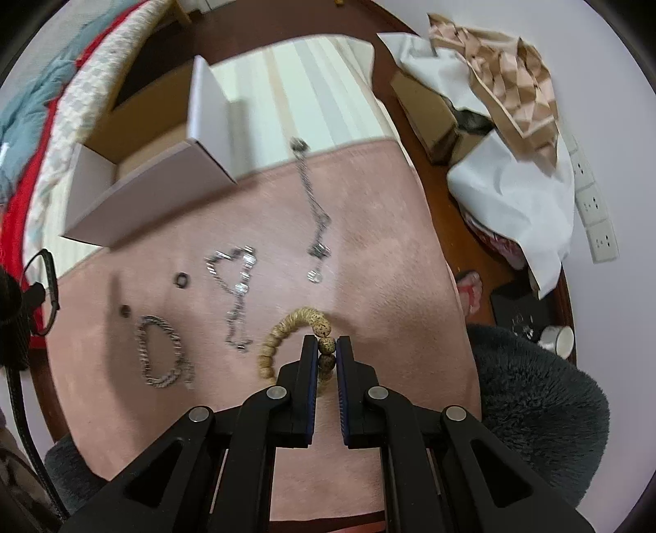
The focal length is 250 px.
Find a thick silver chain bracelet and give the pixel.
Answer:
(160, 353)

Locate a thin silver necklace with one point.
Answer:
(314, 213)

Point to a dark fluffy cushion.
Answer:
[533, 402]

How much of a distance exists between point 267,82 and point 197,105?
12.1 centimetres

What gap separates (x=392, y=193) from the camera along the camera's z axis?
0.185 m

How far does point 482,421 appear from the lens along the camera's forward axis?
0.169 m

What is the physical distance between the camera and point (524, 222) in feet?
1.338

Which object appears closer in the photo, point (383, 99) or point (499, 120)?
point (499, 120)

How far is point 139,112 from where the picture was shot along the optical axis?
0.544ft

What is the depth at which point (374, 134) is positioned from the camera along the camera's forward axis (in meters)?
0.191

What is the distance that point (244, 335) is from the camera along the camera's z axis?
18.2 cm

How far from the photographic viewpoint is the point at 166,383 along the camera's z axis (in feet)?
0.600

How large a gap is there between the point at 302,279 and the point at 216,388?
116 millimetres

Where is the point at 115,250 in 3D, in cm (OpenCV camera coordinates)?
(-23.1, -3.1, 20.3)

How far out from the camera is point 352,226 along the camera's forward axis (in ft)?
0.606

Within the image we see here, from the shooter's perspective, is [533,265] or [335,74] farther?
[533,265]

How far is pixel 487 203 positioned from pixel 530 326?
0.384 m

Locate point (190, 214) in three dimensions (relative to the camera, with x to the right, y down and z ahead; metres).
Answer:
(-0.121, -0.057, 0.197)

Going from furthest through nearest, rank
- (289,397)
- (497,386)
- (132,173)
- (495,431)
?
1. (497,386)
2. (495,431)
3. (132,173)
4. (289,397)

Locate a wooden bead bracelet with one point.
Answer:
(287, 328)

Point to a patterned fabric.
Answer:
(509, 94)

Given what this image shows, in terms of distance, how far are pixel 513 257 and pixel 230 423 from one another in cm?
67.7

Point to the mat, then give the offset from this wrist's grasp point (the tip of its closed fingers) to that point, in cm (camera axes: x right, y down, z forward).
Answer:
[390,254], offset (4.5, -5.4, 5.1)
